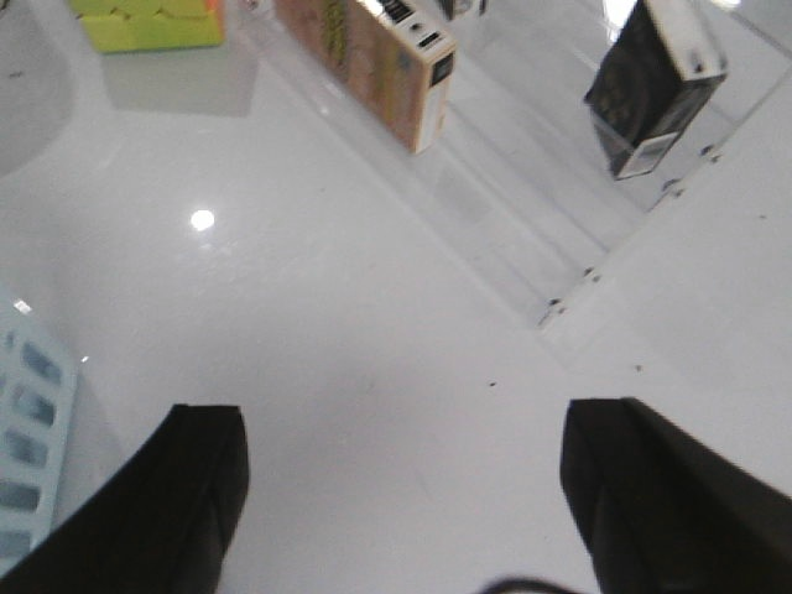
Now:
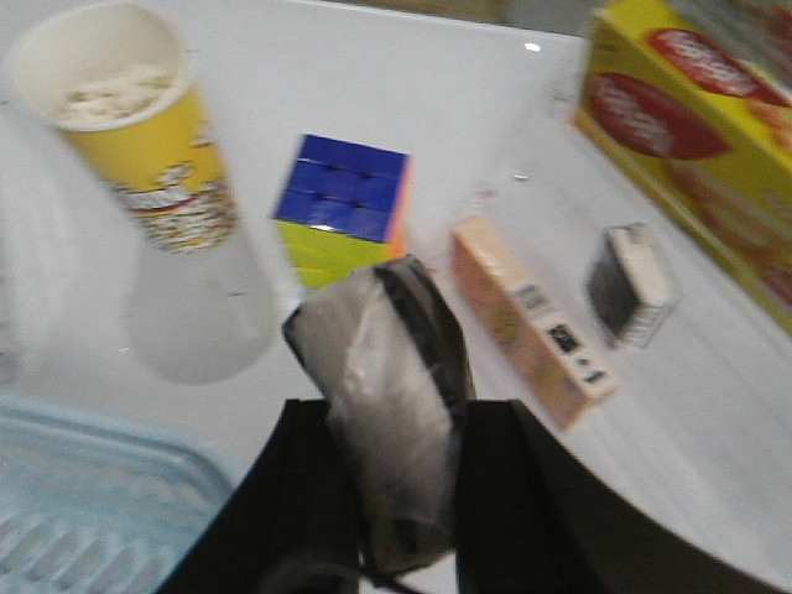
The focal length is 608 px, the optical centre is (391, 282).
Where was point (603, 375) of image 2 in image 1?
[437, 36]
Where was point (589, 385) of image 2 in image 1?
[422, 49]
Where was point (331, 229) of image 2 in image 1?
out of view
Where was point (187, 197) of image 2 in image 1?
out of view
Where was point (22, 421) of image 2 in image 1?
out of view
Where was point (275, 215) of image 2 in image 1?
out of view
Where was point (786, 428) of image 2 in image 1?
hidden
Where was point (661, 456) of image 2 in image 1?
[526, 156]
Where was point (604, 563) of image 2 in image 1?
on the gripper
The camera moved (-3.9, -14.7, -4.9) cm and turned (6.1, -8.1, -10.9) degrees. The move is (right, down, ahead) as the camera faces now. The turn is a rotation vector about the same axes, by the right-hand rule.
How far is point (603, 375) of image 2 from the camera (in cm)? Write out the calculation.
In image 1: (437, 36)
Lens distortion: small
Corrected for the turn = (437, 36) rotated by (-6.1, 8.1, 10.9) degrees = (561, 124)
Parallax in y = 124 − 375 = -251 px
Pixels from centre = 124 − 282 = -158 px
Depth = (focal length × move down − pixels from centre × move ahead) / parallax = (608 × (-14.7) − (-158) × (-4.9)) / (-251) = (-8937.6 − 774.2) / (-251) = -9711.8 / (-251) = 38.7 cm
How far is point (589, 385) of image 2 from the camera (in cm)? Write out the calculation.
In image 1: (422, 49)
Lens distortion: small
Corrected for the turn = (422, 49) rotated by (-6.1, 8.1, 10.9) degrees = (544, 134)
Parallax in y = 134 − 385 = -251 px
Pixels from centre = 134 − 282 = -148 px
Depth = (focal length × move down − pixels from centre × move ahead) / parallax = (608 × (-14.7) − (-148) × (-4.9)) / (-251) = (-8937.6 − 725.2) / (-251) = -9662.8 / (-251) = 38.5 cm
